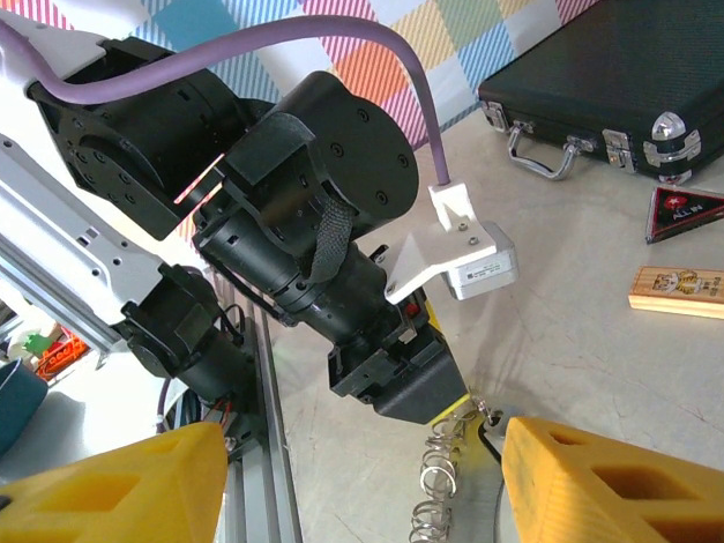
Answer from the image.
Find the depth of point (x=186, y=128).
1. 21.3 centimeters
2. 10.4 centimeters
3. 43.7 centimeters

1. 21.3 centimeters

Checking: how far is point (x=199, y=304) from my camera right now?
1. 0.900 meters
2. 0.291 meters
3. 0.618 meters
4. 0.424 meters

4. 0.424 meters

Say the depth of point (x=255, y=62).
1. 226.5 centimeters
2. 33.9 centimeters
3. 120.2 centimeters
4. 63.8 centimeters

4. 63.8 centimeters

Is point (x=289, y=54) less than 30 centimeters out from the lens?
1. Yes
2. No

2. No

